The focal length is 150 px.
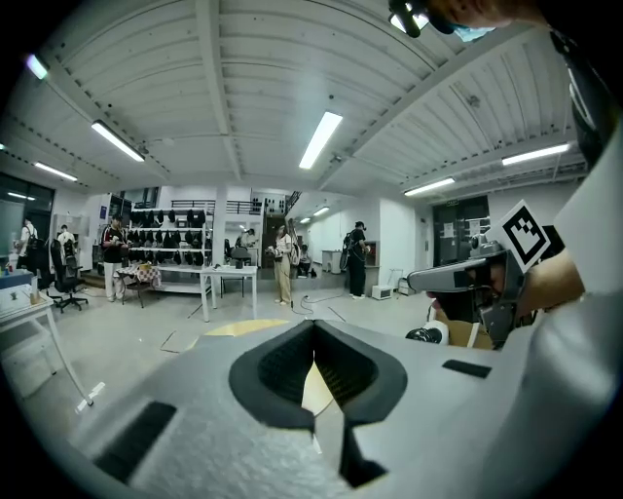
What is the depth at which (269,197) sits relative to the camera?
16.205 ft

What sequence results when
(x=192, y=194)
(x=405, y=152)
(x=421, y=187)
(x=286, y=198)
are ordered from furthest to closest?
(x=286, y=198) > (x=192, y=194) > (x=421, y=187) > (x=405, y=152)

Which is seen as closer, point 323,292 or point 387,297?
point 387,297

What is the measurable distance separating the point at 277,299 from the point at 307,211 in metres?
3.37

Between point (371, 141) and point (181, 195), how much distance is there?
15.918 ft

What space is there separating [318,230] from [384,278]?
3.00 metres

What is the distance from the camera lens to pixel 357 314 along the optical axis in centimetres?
243.2

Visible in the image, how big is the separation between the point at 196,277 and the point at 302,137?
3.71 metres

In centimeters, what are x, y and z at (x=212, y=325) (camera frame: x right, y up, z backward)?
(-142.9, -113.0, -175.9)

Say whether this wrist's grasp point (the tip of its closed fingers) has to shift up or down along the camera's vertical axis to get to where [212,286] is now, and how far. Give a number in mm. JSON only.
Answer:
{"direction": "down", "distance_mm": 636}

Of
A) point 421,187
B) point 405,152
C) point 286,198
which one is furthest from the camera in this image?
point 286,198

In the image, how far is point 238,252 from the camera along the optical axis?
11.903 ft

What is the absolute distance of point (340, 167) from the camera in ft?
9.03

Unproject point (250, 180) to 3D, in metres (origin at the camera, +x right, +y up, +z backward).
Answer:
(-1.532, 1.698, -3.399)

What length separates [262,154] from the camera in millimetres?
2600

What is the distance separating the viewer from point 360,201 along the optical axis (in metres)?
4.04

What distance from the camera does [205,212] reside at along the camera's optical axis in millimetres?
2669

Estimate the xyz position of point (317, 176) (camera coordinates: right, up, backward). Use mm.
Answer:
(178, 1839, -3605)

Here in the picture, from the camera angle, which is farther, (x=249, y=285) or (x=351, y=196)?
(x=351, y=196)

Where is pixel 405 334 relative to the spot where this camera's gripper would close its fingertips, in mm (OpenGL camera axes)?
(1304, -1162, -1551)

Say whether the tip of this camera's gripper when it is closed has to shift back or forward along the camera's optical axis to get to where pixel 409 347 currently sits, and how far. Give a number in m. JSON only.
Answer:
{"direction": "back", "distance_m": 0.054}

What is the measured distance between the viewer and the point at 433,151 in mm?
1936

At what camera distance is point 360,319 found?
7.361 feet

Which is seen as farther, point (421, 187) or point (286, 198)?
point (286, 198)

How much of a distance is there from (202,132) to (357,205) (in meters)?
4.04

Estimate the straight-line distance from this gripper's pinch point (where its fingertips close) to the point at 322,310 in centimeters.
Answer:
275.2

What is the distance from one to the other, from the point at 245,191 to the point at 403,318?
5644 mm
